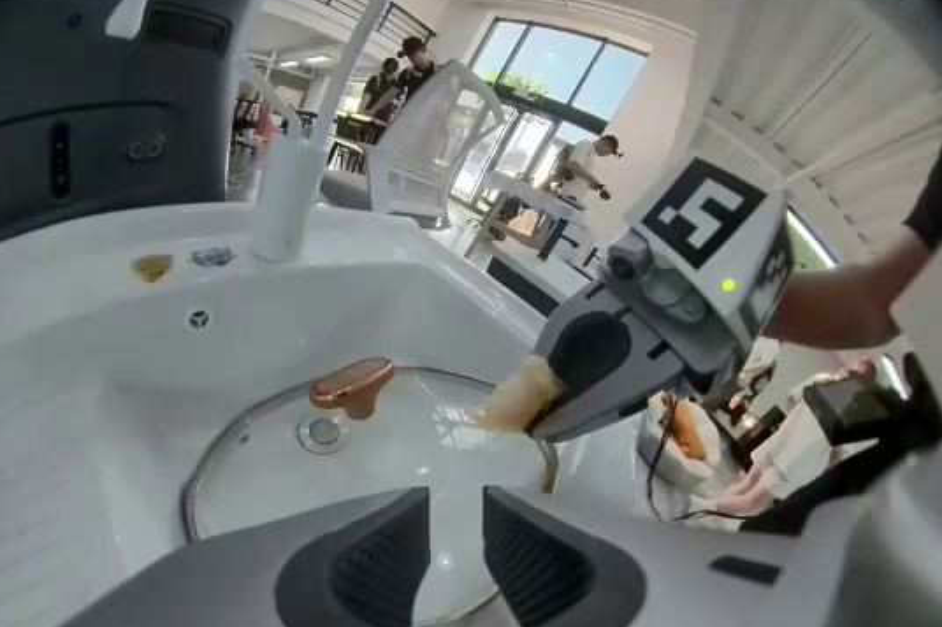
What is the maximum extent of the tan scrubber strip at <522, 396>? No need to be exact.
~0.05 metres
